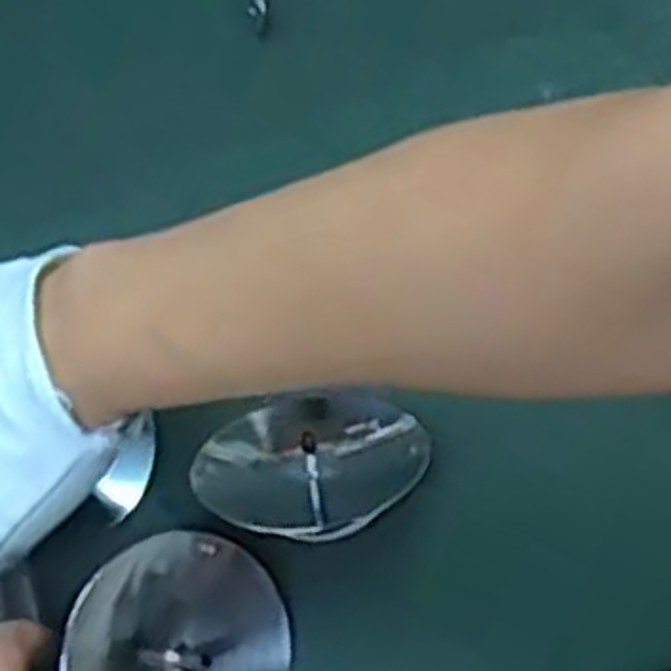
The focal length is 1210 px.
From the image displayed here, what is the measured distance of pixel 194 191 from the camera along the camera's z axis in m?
0.516

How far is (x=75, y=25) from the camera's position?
1.799 ft

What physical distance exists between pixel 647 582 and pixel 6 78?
13.68 inches

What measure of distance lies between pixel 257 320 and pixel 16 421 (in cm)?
9.8

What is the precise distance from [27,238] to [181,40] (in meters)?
0.110

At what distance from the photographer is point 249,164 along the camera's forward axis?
517 mm

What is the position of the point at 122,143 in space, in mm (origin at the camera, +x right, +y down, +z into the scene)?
(-91, -83, 530)

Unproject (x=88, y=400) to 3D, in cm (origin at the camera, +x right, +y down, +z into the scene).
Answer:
(-7.3, 1.9, 36.6)

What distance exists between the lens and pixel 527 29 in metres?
0.530

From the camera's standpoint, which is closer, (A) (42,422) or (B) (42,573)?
(A) (42,422)

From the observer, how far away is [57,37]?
54.8cm

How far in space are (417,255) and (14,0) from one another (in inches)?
13.16

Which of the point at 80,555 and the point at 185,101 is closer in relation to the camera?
the point at 80,555

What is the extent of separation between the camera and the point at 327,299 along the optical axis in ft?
1.016

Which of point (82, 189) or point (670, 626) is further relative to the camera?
point (82, 189)

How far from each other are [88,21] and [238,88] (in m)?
0.077

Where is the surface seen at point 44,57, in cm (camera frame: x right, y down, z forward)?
(-12.8, -12.3, 54.6)

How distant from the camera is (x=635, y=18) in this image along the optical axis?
531mm

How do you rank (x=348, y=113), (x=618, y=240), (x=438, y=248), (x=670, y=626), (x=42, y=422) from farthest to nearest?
(x=348, y=113) → (x=670, y=626) → (x=42, y=422) → (x=438, y=248) → (x=618, y=240)

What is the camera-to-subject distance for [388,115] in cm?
51.9

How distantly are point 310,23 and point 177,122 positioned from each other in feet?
0.241

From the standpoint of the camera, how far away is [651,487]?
1.519 ft

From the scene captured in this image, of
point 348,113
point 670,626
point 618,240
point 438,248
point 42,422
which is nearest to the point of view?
point 618,240
